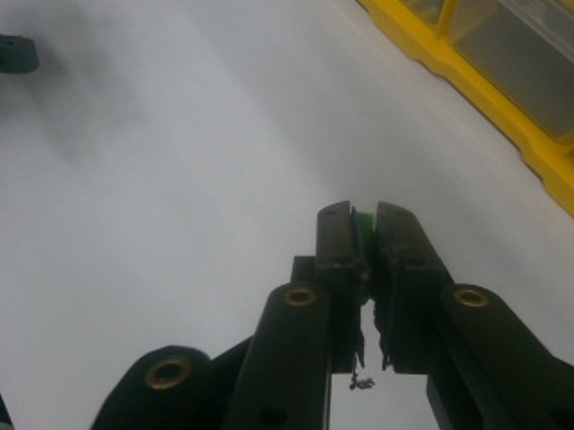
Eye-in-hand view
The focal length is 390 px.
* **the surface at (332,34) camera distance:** 32 cm
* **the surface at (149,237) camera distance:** 29 cm
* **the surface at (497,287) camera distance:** 24 cm
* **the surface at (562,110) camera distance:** 22 cm
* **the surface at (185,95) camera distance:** 32 cm
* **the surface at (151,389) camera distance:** 6 cm
